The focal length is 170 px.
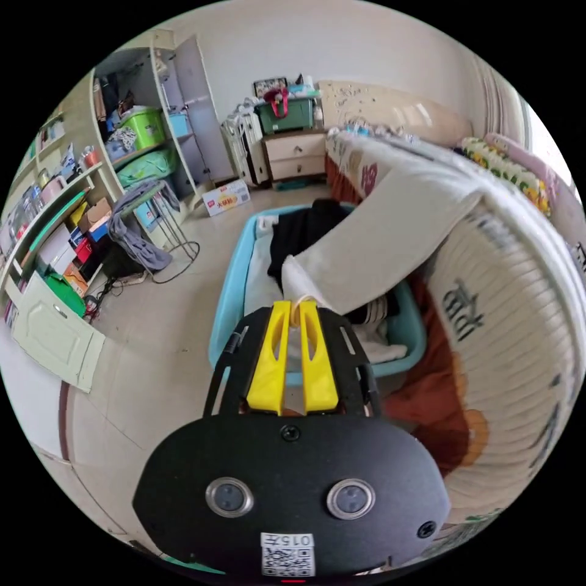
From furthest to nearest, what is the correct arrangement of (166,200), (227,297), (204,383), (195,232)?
(195,232), (166,200), (204,383), (227,297)

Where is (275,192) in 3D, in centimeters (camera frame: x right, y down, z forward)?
(-21.5, -119.7, 170.8)

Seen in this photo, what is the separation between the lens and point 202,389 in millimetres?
588

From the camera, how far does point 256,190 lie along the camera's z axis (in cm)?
182.3

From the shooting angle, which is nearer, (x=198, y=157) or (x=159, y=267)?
(x=159, y=267)

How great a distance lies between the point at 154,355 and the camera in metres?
0.69

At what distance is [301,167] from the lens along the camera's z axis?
153.4 cm

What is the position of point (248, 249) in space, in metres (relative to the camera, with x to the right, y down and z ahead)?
(-0.187, -0.200, 0.659)

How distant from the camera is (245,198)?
5.431 feet

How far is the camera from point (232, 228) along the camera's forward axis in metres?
1.35

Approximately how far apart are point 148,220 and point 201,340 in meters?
1.47

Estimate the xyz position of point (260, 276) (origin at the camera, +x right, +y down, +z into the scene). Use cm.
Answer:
(-12.6, -8.2, 61.8)

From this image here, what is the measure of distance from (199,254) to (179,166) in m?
1.34

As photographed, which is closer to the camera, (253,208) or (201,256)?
(201,256)

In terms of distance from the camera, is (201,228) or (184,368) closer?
(184,368)

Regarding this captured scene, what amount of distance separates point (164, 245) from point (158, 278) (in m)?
0.55

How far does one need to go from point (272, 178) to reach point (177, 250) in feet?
4.22

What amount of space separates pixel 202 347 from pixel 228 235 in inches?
37.07

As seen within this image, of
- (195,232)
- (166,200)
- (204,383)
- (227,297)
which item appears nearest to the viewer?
(227,297)

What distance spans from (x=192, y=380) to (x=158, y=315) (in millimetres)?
525

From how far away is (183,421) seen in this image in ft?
1.60

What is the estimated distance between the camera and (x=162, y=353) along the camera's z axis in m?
0.70

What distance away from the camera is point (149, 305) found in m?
0.92
